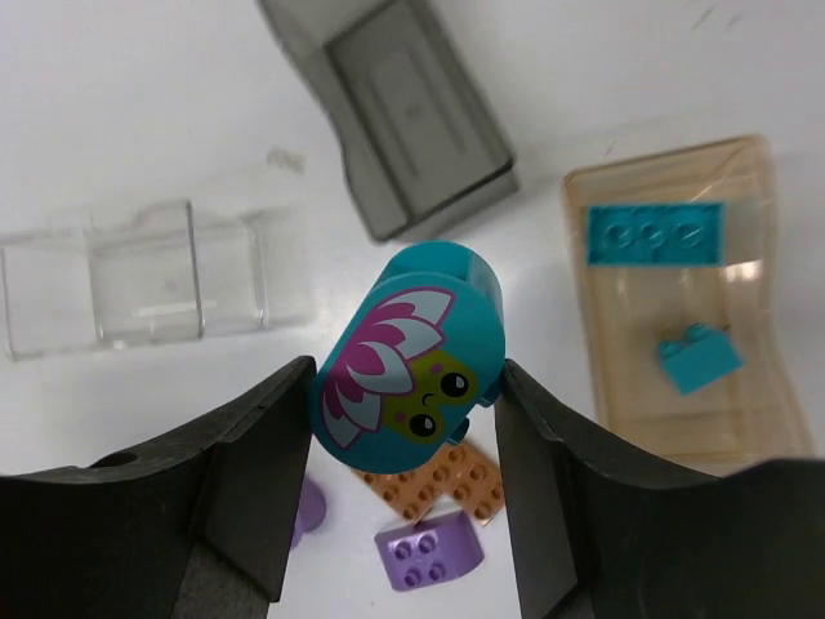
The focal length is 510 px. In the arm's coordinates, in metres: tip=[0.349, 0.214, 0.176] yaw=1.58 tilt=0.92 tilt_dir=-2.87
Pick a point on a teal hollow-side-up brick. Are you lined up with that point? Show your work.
Teal hollow-side-up brick: at (634, 235)
Where the gripper would land if lowered straight down: (404, 370)
Gap right in the image ≈ 0.071 m
Gap up in the image ≈ 0.056 m
Image right, in the arm's axes = (cos(yaw), sin(yaw)) = (cos(1.58), sin(1.58)) = (-0.009, 1.000)
Image up, in the arm's axes = (-sin(yaw), cos(yaw)) = (-1.000, -0.009)
Move = gap right * image right + gap up * image up = 0.071 * (-0.009, 1.000) + 0.056 * (-1.000, -0.009) = (-0.057, 0.070) m
New position = tip + move = (0.349, 0.214) + (-0.057, 0.070) = (0.292, 0.284) m
Distance to move = sqrt((-0.057)^2 + 0.070^2) = 0.090 m
Lined up (within 0.02 m)? 0.090 >= 0.02, so no
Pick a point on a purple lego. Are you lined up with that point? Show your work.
Purple lego: at (436, 551)
Where the gripper would land if lowered straight down: (404, 370)
Gap right in the image ≈ -0.035 m (as if seen from straight overhead; perspective puts the point's pixel right of the landing spot)
Gap up in the image ≈ -0.123 m
Image right, in the arm's axes = (cos(yaw), sin(yaw)) = (cos(1.58), sin(1.58)) = (-0.009, 1.000)
Image up, in the arm's axes = (-sin(yaw), cos(yaw)) = (-1.000, -0.009)
Move = gap right * image right + gap up * image up = -0.035 * (-0.009, 1.000) + (-0.123) * (-1.000, -0.009) = (0.123, -0.034) m
New position = tip + move = (0.349, 0.214) + (0.123, -0.034) = (0.472, 0.180) m
Distance to move = sqrt(0.123^2 + (-0.034)^2) = 0.128 m
Lined up (within 0.02 m)? 0.128 >= 0.02, so no
